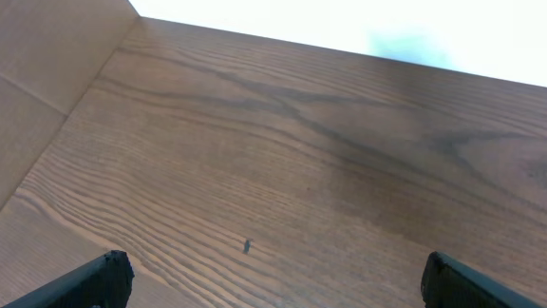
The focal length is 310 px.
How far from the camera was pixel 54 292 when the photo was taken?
69 mm

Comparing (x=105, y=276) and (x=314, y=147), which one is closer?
(x=105, y=276)

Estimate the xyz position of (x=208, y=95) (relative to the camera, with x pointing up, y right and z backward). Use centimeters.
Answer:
(8.2, -9.2, -43.5)

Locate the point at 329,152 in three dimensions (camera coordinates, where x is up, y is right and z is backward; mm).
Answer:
(1, 64, -359)

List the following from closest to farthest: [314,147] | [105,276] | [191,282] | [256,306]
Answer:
[105,276], [256,306], [191,282], [314,147]

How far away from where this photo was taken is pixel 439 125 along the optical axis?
344mm

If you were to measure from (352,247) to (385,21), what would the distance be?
252mm

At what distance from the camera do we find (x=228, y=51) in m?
0.462

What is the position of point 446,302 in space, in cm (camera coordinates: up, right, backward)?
(-3.8, 4.4, -7.7)

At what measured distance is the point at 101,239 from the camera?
1.233ft

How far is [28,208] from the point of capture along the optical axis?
0.421 meters

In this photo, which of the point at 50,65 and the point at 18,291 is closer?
the point at 18,291

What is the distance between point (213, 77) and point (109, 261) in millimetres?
389

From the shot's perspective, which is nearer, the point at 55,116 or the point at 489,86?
the point at 489,86

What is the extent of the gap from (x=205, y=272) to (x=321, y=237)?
0.429 ft

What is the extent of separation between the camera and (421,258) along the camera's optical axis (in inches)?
11.49

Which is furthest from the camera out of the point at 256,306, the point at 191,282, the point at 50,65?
the point at 50,65

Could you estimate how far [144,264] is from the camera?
349 mm

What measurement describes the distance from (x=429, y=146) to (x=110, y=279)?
0.333m

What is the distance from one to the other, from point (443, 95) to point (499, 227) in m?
0.155

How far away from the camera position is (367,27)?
36.9 centimetres

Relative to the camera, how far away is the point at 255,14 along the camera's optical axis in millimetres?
428
